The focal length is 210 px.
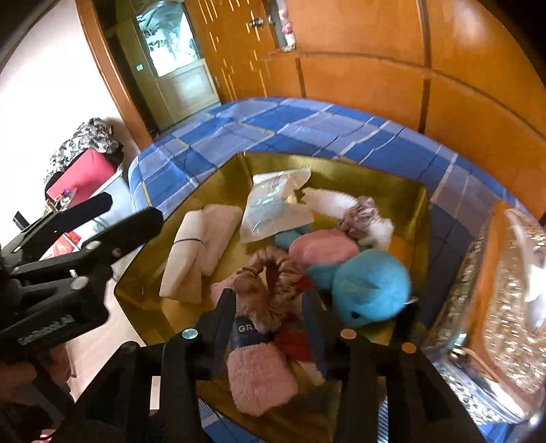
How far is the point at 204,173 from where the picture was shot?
1.258ft

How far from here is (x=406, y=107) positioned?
331 millimetres

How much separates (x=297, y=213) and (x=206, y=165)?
0.278 metres

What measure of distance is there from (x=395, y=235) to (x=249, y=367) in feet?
0.678

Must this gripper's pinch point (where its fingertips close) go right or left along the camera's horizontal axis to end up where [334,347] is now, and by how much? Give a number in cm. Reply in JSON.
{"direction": "right", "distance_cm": 2.4}

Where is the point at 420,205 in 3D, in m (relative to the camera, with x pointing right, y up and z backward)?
(0.177, 0.037, -0.195)

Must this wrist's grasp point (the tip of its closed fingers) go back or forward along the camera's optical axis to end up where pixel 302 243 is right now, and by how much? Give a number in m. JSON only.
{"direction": "forward", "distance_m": 0.063}

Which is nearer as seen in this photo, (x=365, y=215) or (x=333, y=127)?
(x=365, y=215)

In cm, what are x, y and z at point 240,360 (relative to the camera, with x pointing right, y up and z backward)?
(-2.0, -8.8, -13.2)

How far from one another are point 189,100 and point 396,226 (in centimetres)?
363.4

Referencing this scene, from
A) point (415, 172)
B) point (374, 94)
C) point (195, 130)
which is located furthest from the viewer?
point (195, 130)

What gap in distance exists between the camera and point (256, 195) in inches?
9.72

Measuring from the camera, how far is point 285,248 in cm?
21.2

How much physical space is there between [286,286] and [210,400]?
0.353ft

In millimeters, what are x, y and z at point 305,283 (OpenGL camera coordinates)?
(30, -37, -165)

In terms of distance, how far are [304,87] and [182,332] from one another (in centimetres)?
70.5

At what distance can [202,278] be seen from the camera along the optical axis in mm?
233

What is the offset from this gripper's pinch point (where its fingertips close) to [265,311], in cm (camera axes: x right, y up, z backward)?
(-0.3, -1.8, -1.9)

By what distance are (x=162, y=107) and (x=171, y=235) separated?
11.179 ft

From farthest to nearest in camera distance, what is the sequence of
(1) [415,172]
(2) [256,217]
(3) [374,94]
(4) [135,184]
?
(4) [135,184]
(3) [374,94]
(1) [415,172]
(2) [256,217]

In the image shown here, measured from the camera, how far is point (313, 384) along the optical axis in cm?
14.2

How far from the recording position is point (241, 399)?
0.115 m

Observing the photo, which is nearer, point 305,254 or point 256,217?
point 305,254

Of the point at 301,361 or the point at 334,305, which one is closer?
the point at 301,361

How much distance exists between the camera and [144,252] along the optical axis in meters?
0.225

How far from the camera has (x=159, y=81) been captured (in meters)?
2.206

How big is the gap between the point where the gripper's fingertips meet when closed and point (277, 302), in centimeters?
2.5
